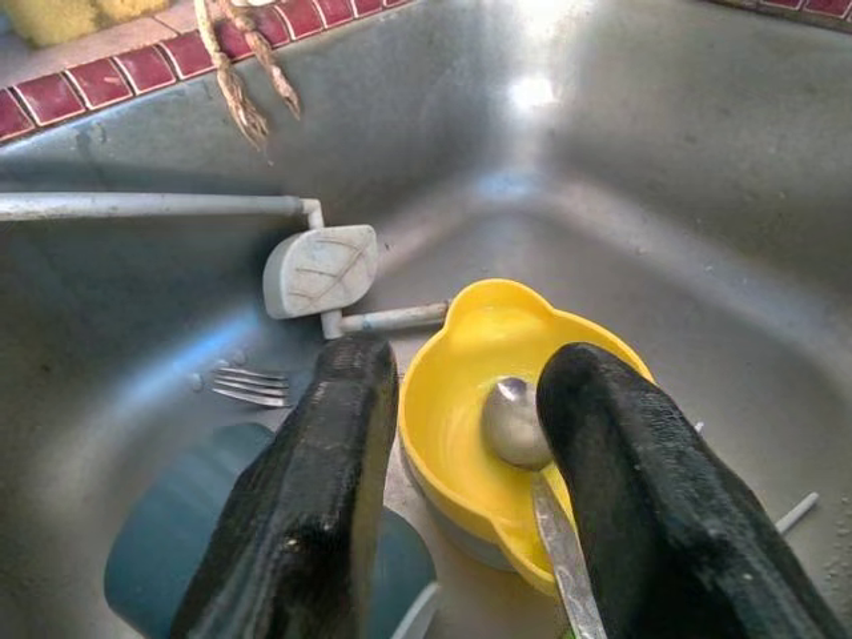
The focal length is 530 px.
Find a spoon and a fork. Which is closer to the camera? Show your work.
Spoon: pixel (518, 426), depth ≈ 24.3 cm
Fork: pixel (254, 386), depth ≈ 29.5 cm
Compare the depths: 24.3 < 29.5
Closer: spoon
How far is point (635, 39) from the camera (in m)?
0.306
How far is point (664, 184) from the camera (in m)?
0.340
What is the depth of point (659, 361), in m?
0.308
